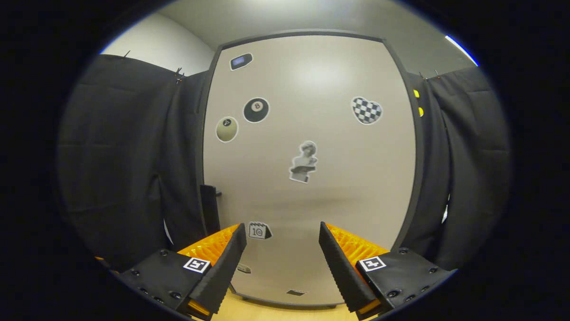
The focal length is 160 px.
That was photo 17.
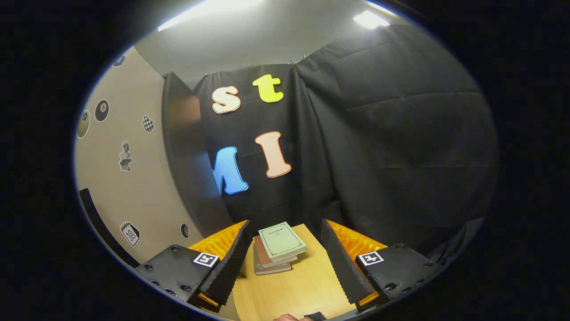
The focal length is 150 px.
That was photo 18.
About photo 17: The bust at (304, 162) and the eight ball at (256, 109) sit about 4.8 inches from each other.
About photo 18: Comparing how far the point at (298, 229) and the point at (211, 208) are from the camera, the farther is the point at (298, 229).
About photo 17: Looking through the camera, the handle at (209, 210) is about 8.2 inches away.
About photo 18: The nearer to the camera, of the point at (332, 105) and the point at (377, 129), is the point at (377, 129).
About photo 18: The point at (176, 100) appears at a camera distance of 12.1 inches.
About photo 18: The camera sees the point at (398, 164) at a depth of 18.8 inches.
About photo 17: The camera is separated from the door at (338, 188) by 8.1 inches.
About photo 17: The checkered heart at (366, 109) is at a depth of 7.6 inches.
